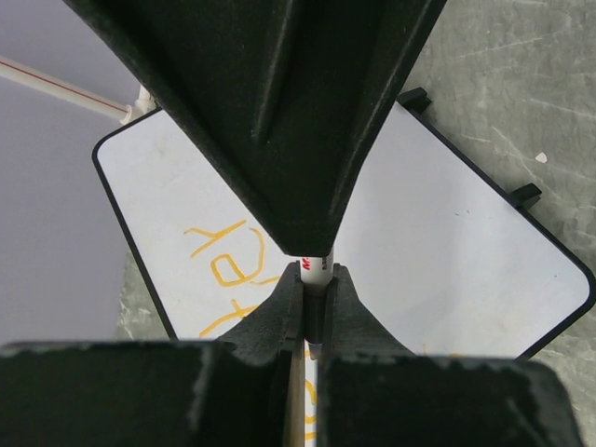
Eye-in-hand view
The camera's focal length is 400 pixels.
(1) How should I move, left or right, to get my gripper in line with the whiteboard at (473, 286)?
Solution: right
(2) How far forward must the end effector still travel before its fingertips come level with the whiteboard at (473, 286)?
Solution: approx. 3.2 in
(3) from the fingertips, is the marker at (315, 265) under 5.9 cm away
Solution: yep
